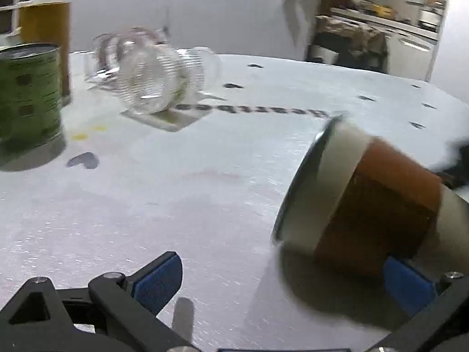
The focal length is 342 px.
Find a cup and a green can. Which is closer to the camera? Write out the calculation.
Cup: pixel (380, 203), depth ~ 14.2 cm
Green can: pixel (27, 95), depth ~ 22.0 cm
Compare the depths: 14.2 < 22.0
Closer: cup
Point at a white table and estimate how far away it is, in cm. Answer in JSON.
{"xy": [192, 200], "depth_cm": 22.6}
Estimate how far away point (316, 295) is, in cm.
17.2
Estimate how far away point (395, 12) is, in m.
2.837
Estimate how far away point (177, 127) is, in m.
0.325
